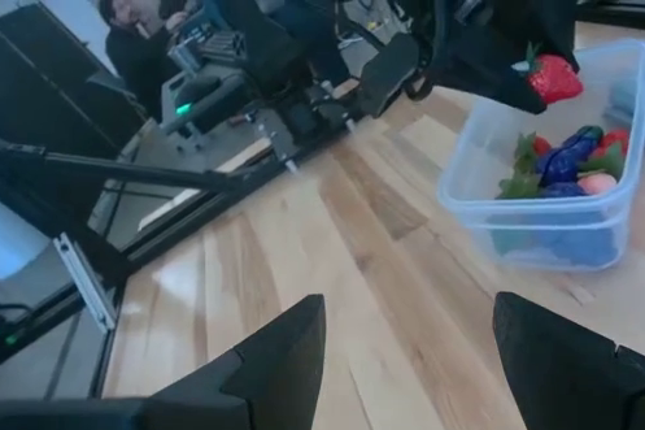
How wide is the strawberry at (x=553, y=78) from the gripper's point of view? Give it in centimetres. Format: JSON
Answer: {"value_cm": 2.8}
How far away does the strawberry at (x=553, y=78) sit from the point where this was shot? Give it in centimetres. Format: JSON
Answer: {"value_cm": 26.3}
